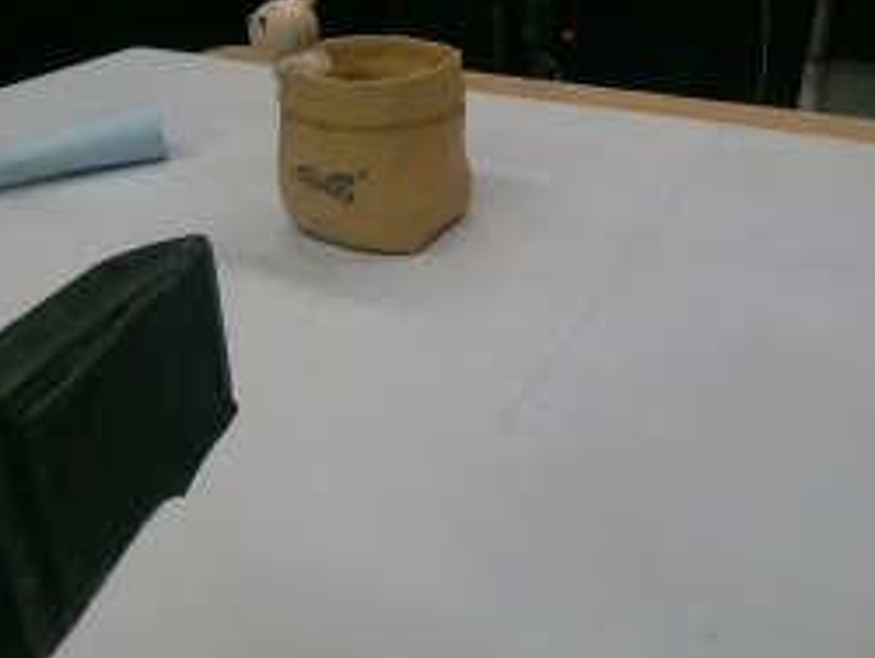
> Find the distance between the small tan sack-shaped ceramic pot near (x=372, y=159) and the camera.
about 0.301 m
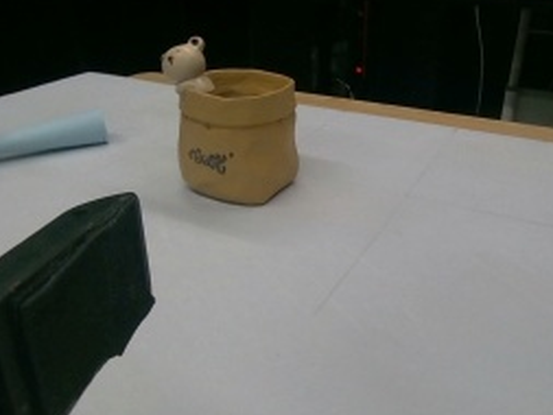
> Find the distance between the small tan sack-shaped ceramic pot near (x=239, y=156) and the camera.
about 0.305 m
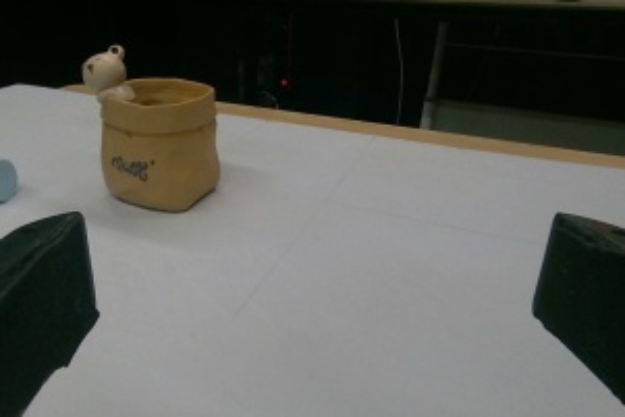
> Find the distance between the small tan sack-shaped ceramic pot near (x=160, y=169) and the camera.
about 0.296 m
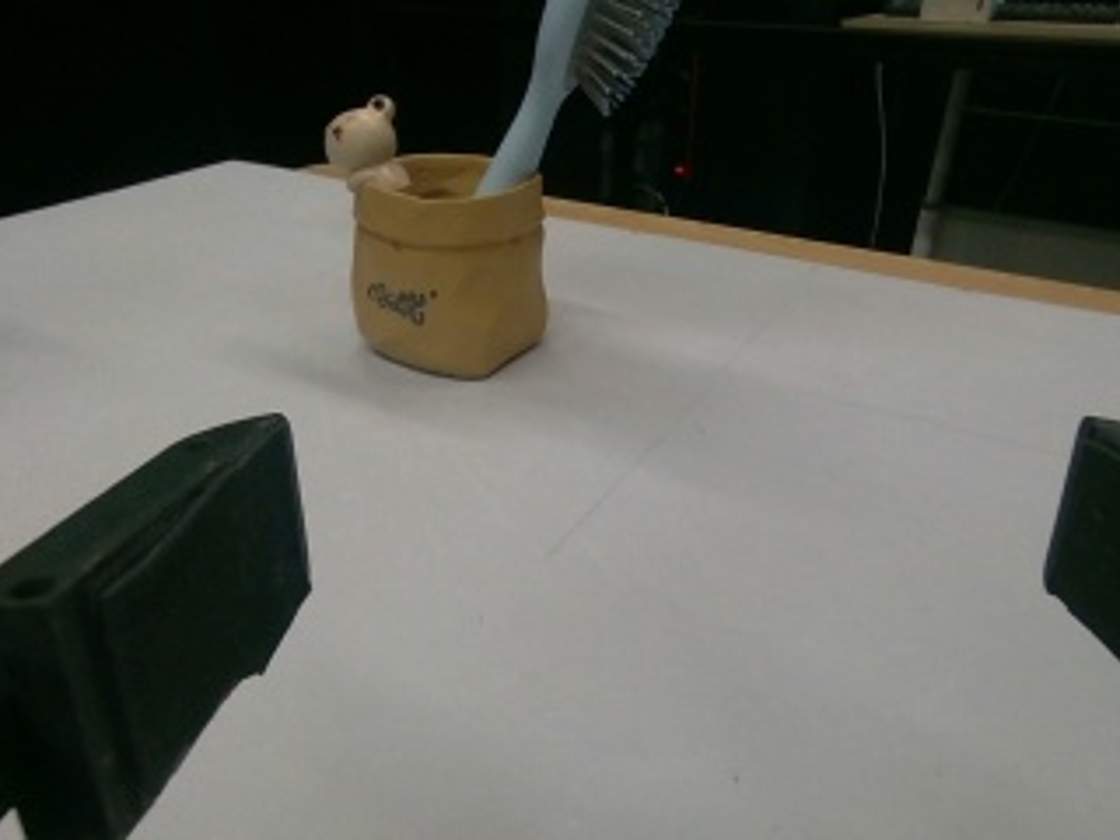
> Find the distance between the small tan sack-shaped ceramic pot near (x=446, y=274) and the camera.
about 0.294 m
